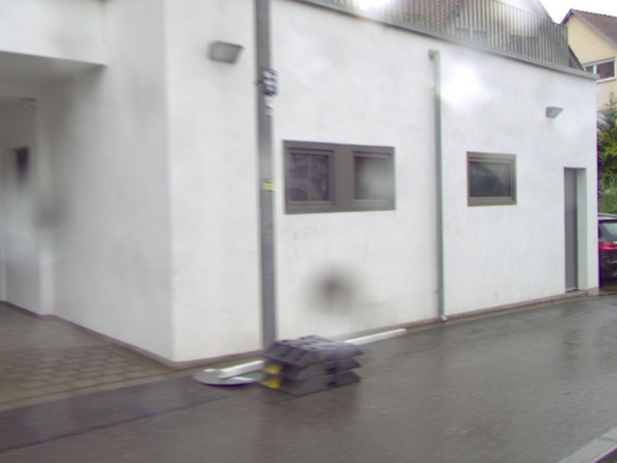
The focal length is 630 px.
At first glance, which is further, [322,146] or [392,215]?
[392,215]

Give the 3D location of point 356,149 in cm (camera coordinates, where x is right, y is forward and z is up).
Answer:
(52, 731, 89)

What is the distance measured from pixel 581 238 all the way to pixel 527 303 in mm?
2581

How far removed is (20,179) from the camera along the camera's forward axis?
7.65m

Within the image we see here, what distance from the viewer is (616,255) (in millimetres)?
13141

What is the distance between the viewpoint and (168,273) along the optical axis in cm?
545

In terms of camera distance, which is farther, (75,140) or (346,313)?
(346,313)

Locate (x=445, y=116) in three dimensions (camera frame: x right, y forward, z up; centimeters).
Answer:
(174, 865, 145)

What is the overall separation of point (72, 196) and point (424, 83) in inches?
179

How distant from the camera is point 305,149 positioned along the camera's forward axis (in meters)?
6.68

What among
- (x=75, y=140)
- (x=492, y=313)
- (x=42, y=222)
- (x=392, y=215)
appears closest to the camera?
(x=75, y=140)

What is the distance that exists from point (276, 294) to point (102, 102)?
2.62 metres

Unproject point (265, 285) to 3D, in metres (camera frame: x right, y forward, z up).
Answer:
(-0.42, 6.14, -0.50)

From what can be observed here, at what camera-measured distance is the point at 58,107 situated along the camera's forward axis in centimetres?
680

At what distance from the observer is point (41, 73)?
633cm

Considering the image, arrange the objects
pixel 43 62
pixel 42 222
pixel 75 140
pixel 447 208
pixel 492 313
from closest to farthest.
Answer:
pixel 43 62 → pixel 75 140 → pixel 42 222 → pixel 447 208 → pixel 492 313

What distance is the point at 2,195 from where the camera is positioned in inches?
305

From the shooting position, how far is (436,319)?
8.47 meters

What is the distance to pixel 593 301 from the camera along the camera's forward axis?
474 inches

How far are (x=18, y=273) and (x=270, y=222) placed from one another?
3.96 m

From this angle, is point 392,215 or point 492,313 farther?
point 492,313

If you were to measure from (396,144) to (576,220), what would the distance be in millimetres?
5699

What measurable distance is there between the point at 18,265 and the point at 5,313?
0.63m
